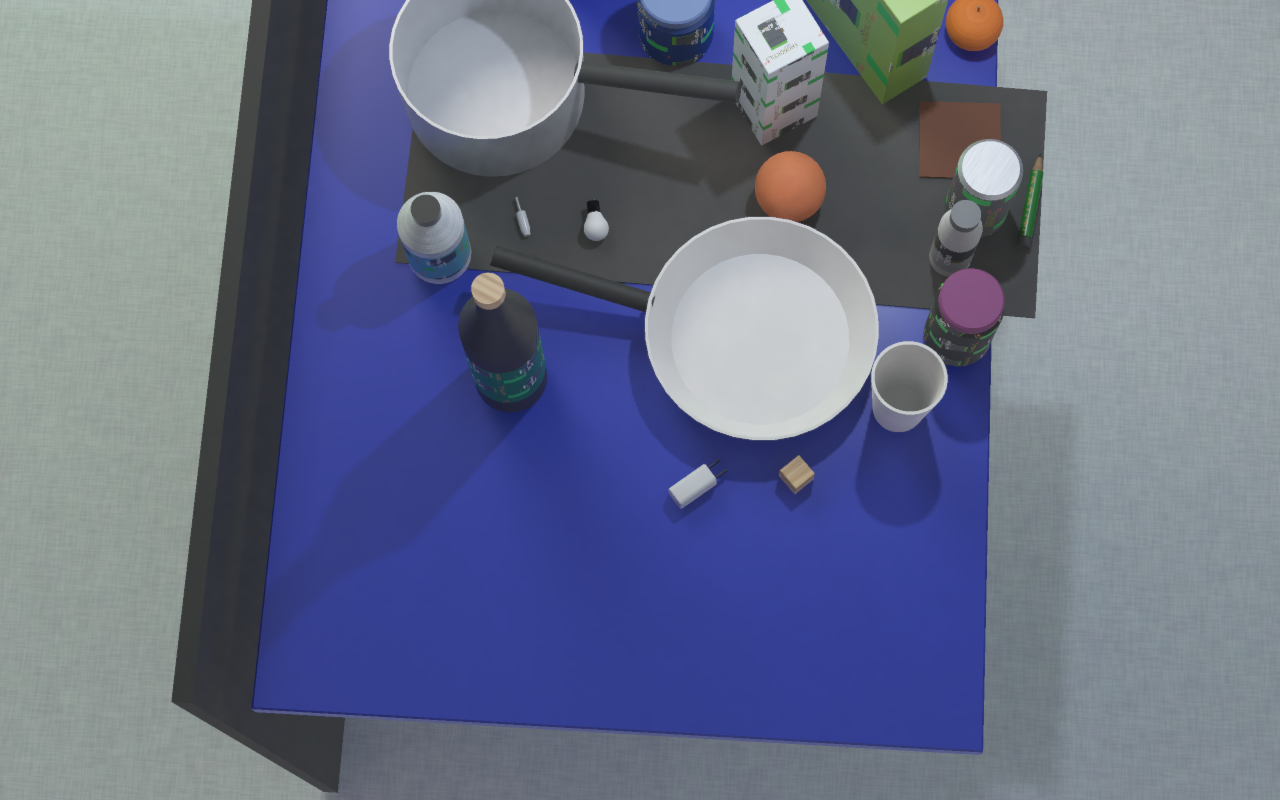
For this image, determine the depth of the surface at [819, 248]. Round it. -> 232 cm
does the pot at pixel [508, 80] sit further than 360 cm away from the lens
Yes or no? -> no
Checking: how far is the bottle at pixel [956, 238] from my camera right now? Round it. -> 224 cm
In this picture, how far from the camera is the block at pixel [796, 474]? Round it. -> 226 cm
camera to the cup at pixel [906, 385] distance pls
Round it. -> 230 cm
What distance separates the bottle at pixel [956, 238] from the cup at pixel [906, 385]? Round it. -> 17 cm
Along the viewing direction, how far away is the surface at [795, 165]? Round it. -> 230 cm
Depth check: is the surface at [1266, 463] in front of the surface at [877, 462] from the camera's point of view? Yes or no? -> no
